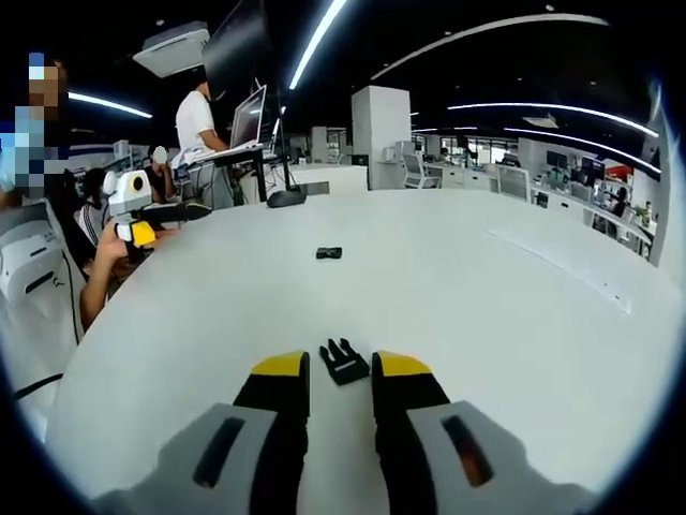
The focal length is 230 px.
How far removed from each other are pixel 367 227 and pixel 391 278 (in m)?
0.155

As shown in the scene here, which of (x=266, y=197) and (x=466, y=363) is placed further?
(x=266, y=197)

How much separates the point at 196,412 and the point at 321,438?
0.243 ft

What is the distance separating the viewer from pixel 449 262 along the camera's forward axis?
0.234 meters

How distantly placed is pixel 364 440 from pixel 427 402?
39 millimetres

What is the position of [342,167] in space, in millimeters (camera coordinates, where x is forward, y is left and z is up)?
(2094, -1, 868)

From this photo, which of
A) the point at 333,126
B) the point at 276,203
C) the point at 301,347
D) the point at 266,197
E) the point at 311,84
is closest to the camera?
the point at 301,347

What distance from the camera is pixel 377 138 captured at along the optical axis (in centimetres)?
432.0

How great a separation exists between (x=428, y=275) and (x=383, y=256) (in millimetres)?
59

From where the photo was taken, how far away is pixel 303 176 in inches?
80.40

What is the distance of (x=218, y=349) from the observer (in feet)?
0.442

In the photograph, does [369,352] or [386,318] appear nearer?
[369,352]

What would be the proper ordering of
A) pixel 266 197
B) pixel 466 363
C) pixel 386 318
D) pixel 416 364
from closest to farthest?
pixel 416 364 < pixel 466 363 < pixel 386 318 < pixel 266 197

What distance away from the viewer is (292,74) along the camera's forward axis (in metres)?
3.322

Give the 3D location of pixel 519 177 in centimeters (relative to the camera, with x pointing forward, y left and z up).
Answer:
(157.6, -169.7, 76.0)

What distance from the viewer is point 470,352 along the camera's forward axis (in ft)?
0.396

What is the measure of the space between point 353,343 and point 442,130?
641.1cm

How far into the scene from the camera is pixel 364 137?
4.488 m

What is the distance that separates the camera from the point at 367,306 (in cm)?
17.5

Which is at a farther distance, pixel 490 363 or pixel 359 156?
pixel 359 156

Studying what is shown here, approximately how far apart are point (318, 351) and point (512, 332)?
14.5cm

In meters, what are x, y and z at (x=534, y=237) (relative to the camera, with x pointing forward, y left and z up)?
(0.302, -0.351, 0.035)

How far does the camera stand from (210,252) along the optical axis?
0.955 feet
